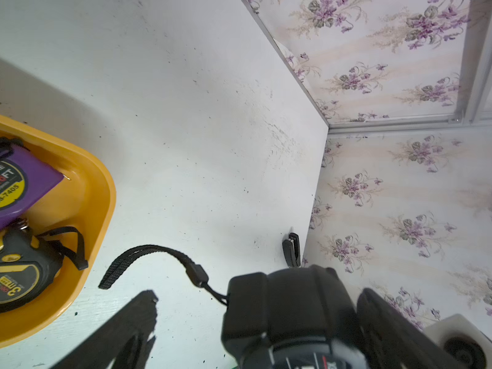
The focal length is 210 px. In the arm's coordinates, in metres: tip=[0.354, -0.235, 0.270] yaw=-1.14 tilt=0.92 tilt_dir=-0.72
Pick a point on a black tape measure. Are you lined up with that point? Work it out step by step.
Black tape measure: at (13, 265)
Going straight down, the gripper lands at: (258, 298)
Error right in the picture ≈ -0.074 m
Error up in the picture ≈ -0.030 m, after correcting for the viewing angle (in raw pixels, the point is above the landing spot)
Picture right, in the arm's axes = (cos(yaw), sin(yaw)) = (cos(-1.14), sin(-1.14)) = (0.418, -0.909)
Picture up, in the arm's axes = (-sin(yaw), cos(yaw)) = (0.909, 0.418)
Move = error right · picture right + error up · picture up = -0.074 · (0.418, -0.909) + (-0.030) · (0.909, 0.418) = (-0.058, 0.055) m
New position = tip + move = (0.354, -0.235) + (-0.058, 0.055) = (0.296, -0.180) m
Length of the move = √((-0.058)² + 0.055²) = 0.080 m
Lined up (within 0.02 m)? 0.080 ≥ 0.02, so no
